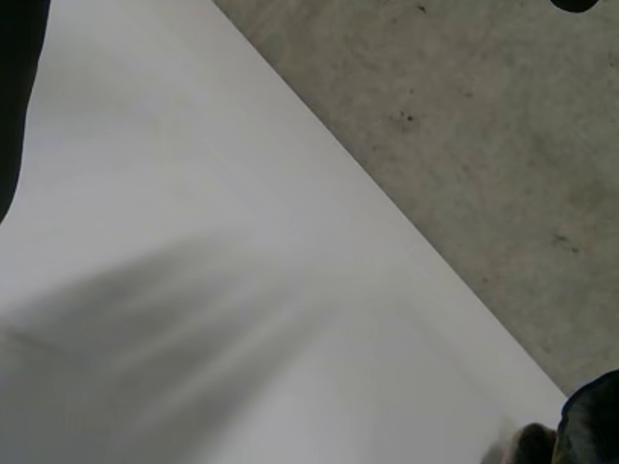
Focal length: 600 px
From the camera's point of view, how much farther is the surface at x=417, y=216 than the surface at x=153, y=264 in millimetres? approximately 370 mm
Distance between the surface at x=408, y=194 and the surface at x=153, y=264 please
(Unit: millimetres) approximately 420 mm
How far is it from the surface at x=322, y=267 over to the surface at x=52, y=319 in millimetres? approximately 225 mm
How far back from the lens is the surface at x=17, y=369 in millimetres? approximately 215 mm
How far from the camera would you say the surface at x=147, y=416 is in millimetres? approximately 241 mm
